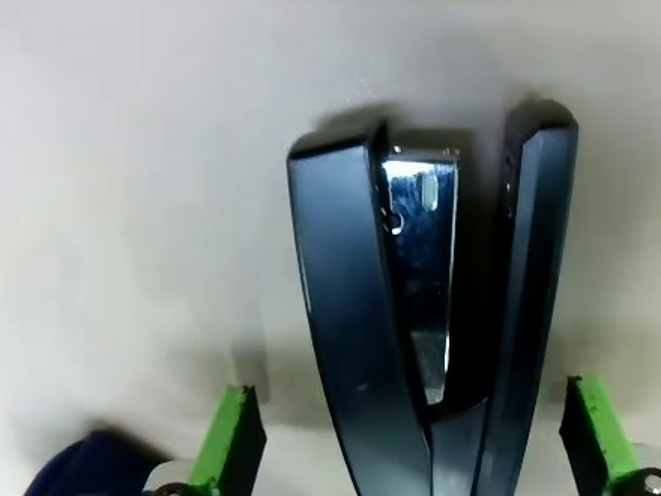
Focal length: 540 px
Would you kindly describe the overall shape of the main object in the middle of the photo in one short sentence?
It is V-shaped, with two long arms that spread apart towards the top of the photo.
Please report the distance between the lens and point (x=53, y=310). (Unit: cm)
15.5 cm.
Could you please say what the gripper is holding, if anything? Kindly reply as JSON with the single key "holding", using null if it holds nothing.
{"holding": null}
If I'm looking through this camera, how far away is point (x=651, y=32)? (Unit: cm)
10.4 cm.
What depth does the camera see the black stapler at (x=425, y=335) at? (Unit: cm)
11.5 cm.
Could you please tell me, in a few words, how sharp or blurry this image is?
Somewhat soft and blurry
